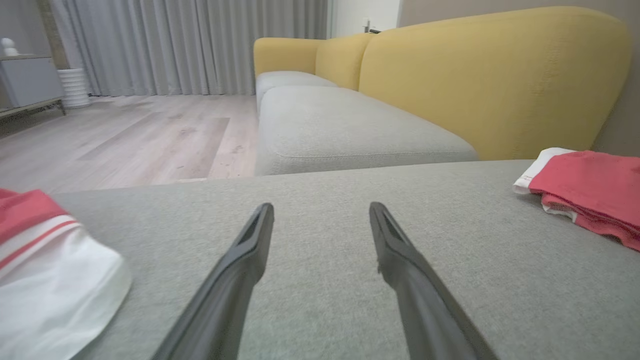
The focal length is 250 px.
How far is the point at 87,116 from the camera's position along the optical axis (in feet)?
6.700

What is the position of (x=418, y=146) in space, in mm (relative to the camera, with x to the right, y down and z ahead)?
(233, -105, 581)

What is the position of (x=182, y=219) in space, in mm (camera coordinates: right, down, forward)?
(-133, 28, 234)

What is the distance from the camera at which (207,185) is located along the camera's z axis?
310mm

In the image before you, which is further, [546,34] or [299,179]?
[546,34]

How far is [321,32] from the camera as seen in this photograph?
321.9 cm

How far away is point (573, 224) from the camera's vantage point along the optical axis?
24.3 centimetres

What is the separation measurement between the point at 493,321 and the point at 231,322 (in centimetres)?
16.3

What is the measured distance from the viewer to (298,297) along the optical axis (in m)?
0.160

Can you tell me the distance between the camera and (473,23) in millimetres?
727

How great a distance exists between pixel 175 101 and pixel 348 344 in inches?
126.59

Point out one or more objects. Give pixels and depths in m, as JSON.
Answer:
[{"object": "yellow upholstered backrest", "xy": [490, 80], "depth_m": 0.649}]

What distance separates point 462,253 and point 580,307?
80 millimetres

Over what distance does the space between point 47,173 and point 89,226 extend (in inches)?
56.11

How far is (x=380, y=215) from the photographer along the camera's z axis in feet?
0.313

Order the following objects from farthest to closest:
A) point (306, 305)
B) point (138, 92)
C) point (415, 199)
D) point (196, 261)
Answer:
point (138, 92)
point (415, 199)
point (196, 261)
point (306, 305)

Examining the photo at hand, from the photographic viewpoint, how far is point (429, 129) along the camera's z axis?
2.230 feet

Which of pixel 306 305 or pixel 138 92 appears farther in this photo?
pixel 138 92
